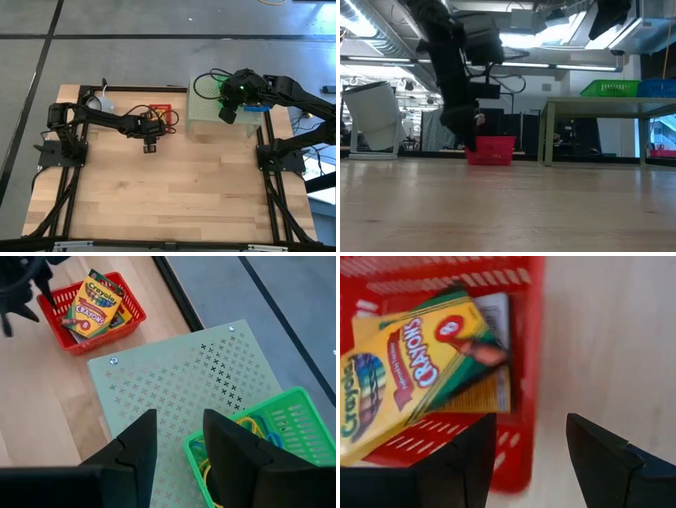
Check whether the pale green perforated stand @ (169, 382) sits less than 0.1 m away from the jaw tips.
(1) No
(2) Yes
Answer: (1) No
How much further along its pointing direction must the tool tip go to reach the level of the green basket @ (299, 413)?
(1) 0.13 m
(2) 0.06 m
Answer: (1) 0.13 m
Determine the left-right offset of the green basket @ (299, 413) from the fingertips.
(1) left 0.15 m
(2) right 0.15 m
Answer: (2) right 0.15 m
